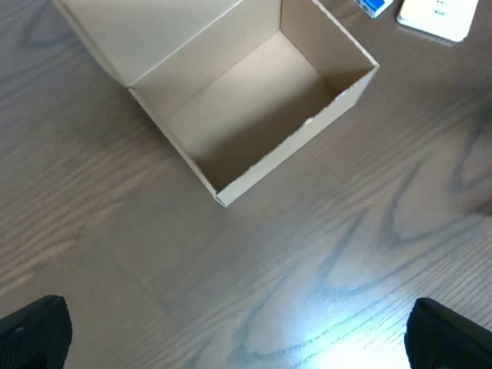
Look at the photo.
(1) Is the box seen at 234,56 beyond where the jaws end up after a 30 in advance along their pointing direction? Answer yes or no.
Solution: No
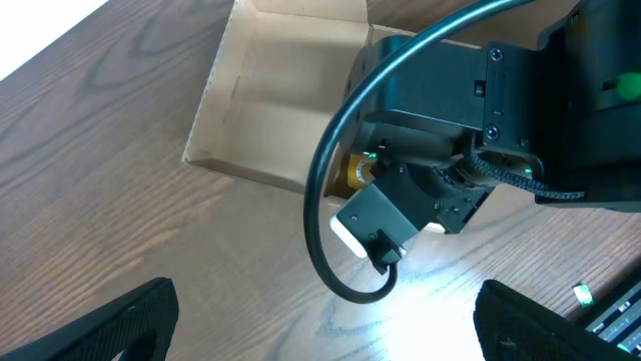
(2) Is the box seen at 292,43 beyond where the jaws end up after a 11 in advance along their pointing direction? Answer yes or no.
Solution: Yes
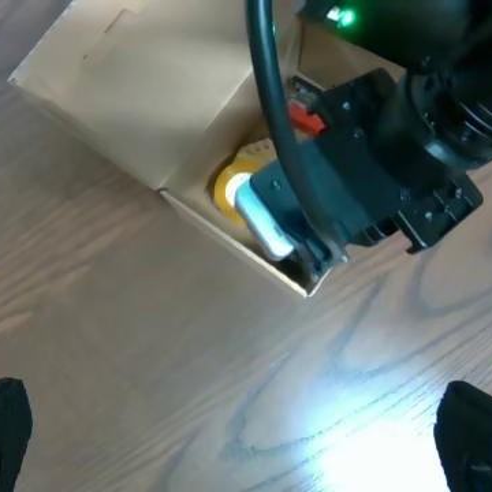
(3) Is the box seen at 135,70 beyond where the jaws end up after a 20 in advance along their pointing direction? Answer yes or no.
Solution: No
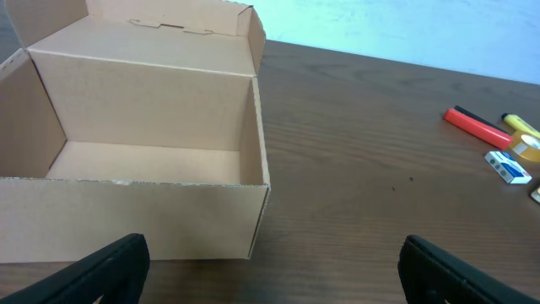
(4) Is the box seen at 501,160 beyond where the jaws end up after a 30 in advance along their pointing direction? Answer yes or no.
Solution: No
